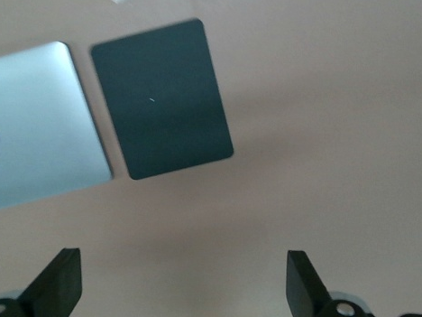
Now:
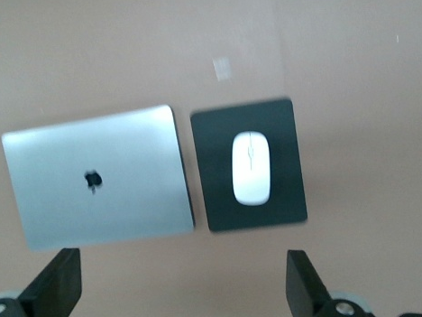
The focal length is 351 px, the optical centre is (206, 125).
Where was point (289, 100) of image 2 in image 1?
[200, 22]
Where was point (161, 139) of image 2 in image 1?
[59, 82]
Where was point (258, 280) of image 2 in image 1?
[189, 222]
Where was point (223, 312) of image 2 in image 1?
[157, 261]
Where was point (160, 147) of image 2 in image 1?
[59, 91]
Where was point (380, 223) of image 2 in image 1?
[308, 147]
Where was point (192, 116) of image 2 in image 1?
[92, 50]
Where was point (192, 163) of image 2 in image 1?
[100, 105]
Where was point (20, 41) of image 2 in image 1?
out of view
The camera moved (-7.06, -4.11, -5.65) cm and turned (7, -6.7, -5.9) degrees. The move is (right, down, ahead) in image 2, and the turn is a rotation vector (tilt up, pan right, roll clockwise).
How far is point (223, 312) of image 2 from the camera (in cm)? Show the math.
Same point in image 1: (157, 261)
Lens distortion: small
With the camera's turn undone = (157, 261) rotated by (-7, 6.7, 5.9) degrees = (180, 307)
Parallax in x = 180 - 223 = -43 px
Pixels from centre = 180 - 206 = -26 px
Depth = (focal length × move right - pixels from centre × move ahead) / parallax = (351 × (-7.06) - (-26) × (-5.65)) / (-43) = (-2478.06 - 146.9) / (-43) = -2624.96 / (-43) = 61.0 cm
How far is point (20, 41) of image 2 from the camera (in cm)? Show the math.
Same point in image 1: out of view, so can't triangulate
Estimated depth ≈ 58.4 cm
